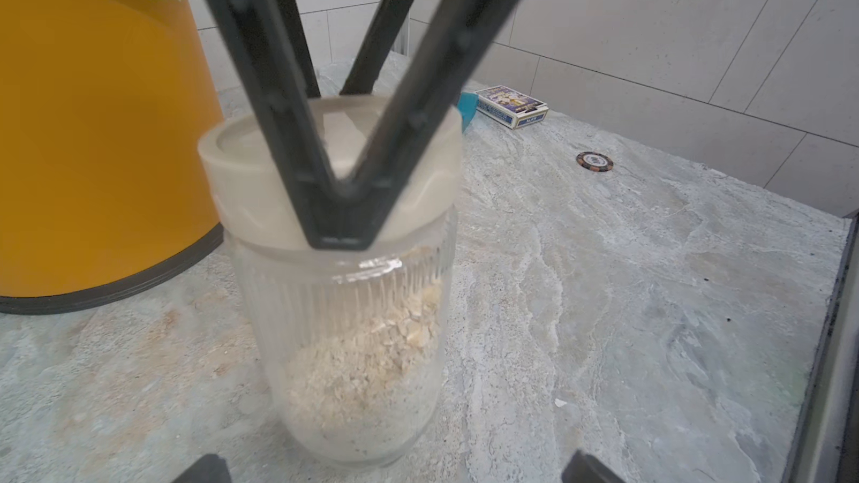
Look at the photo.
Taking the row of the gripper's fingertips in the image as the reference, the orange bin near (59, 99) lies above it.
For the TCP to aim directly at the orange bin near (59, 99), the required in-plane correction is 18.2 cm to the left and 7.4 cm up.
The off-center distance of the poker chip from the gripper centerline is 22.8 cm to the right.
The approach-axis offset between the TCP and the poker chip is 36.1 cm.
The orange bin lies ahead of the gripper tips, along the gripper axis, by 14.6 cm.
